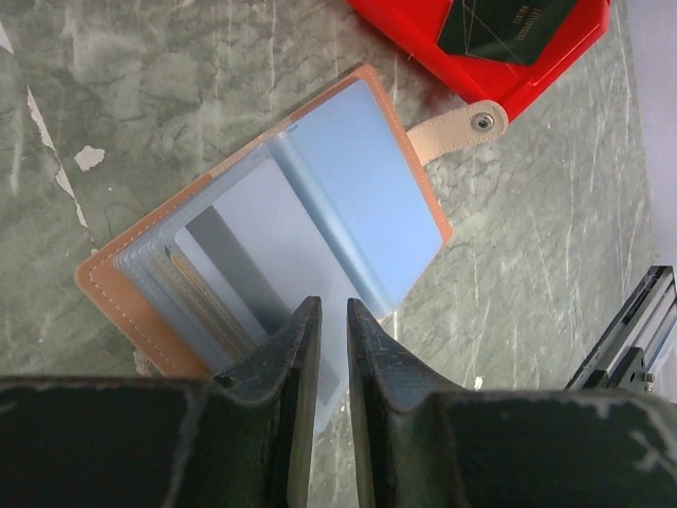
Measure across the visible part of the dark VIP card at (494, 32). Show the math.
Real span ≈ 5.5 cm
Endpoints: (441, 32), (554, 32)
Span in the image = 554 − 441 = 113 px
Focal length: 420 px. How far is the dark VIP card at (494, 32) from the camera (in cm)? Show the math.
Distance = focal length × real span / span in the image = 420 × 5.5 / 113 = 20.4 cm
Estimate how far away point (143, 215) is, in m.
0.140
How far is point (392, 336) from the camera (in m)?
0.216
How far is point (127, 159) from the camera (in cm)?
13.7
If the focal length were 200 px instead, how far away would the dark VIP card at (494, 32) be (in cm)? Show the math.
Distance = focal length × real span / span in the image = 200 × 5.5 / 113 = 9.7 cm
